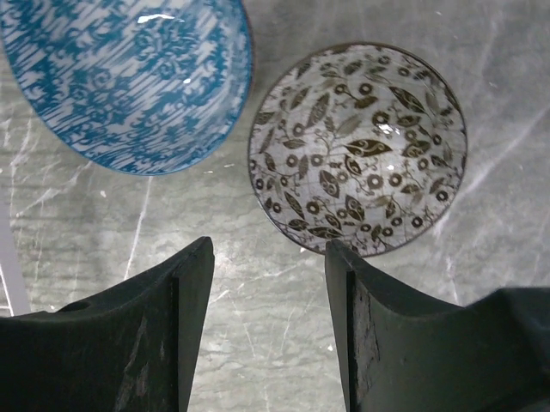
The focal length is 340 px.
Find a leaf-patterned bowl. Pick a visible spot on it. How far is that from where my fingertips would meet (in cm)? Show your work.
Where the fingertips would meet: pixel (274, 241), depth ≈ 14.9 cm
Leaf-patterned bowl: pixel (357, 146), depth ≈ 22.8 cm
Forward = object depth − fingertip depth = 22.8 − 14.9 = 7.9 cm
Right of the fingertips ≈ 5.5 cm
Down from the fingertips ≈ -5.5 cm
Total distance = √(forward² + right² + down²) = √(7.9² + 5.5² + (-5.5)²) = 11.1 cm
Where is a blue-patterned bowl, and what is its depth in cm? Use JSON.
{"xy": [138, 81], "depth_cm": 20.2}
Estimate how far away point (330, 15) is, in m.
0.214
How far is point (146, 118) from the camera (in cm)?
20.4
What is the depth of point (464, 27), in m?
0.210
